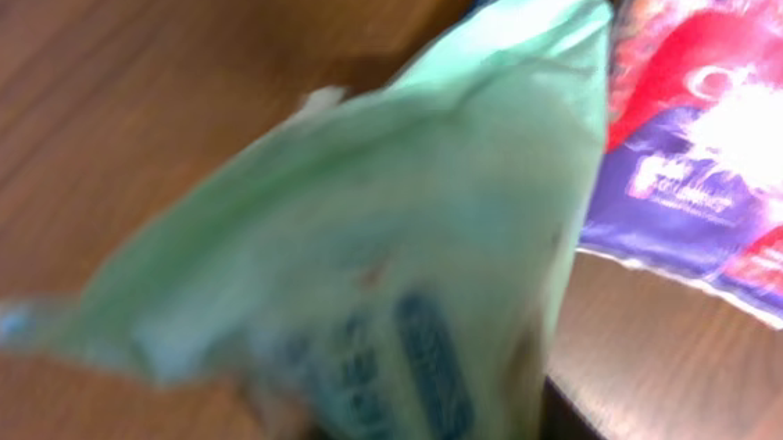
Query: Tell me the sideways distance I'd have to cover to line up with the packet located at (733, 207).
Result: right: 0.121 m
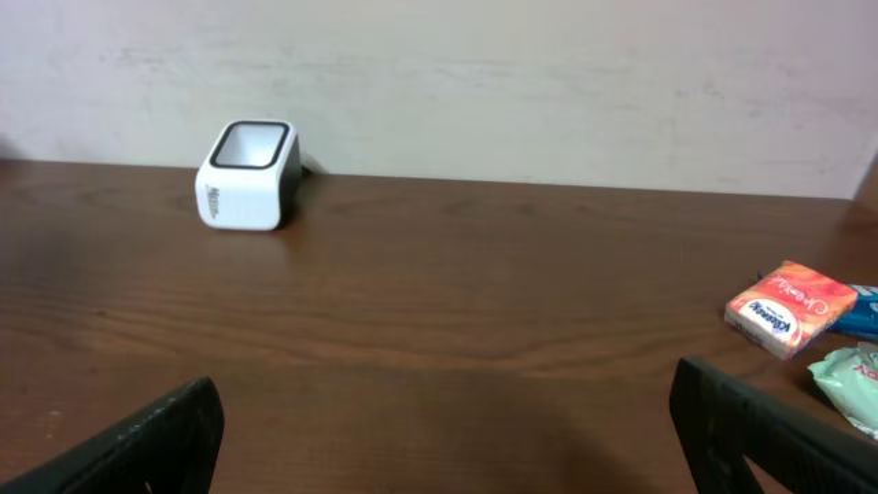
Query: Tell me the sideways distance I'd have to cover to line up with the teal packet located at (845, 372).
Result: right: 0.265 m
